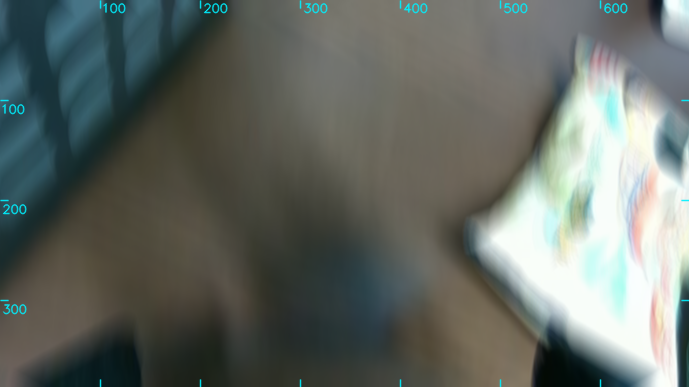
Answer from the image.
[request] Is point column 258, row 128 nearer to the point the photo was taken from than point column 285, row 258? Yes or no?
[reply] no
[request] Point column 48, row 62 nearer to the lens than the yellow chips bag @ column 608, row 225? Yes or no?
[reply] yes
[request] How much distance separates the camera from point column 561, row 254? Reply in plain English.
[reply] 0.204 m.
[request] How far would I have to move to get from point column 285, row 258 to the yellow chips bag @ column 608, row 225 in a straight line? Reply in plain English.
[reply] Around 0.153 m, point to point.
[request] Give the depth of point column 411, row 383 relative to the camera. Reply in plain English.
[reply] Looks like 0.196 m.
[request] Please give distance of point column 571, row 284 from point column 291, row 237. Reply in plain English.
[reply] About 0.128 m, straight-line.
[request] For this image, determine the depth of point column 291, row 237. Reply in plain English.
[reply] I'd estimate 0.214 m.
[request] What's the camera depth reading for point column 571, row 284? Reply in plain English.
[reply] Approximately 0.199 m.
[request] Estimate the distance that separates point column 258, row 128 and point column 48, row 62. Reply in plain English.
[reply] Best guess: 0.119 m.
